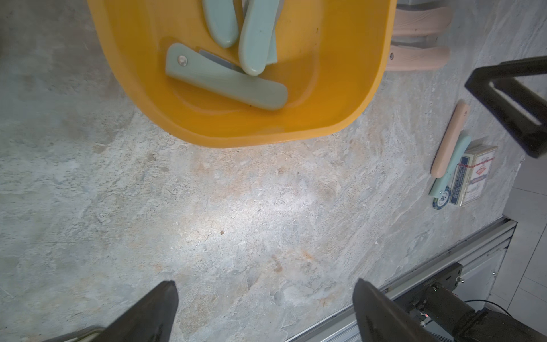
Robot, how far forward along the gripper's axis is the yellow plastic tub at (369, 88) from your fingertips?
8.3 cm.

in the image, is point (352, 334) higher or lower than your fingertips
Lower.

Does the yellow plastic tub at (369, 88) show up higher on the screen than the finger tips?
Yes.

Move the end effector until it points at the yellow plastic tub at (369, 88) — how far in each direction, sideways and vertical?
7.2 cm right, then 8.0 cm up.

